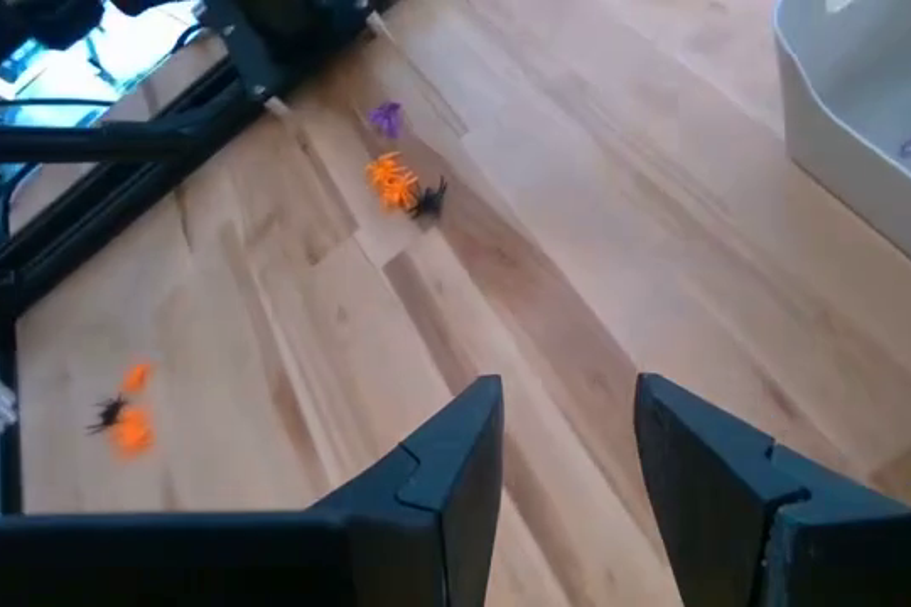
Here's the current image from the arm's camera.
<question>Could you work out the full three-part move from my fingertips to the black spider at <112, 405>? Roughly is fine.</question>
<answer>left: 310 millimetres, down: 152 millimetres and forward: 245 millimetres</answer>
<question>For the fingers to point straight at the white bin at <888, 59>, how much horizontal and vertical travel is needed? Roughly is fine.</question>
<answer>right: 170 millimetres and up: 74 millimetres</answer>
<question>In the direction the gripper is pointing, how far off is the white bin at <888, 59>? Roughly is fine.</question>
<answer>about 200 millimetres</answer>
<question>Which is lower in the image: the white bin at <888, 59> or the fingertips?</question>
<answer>the fingertips</answer>
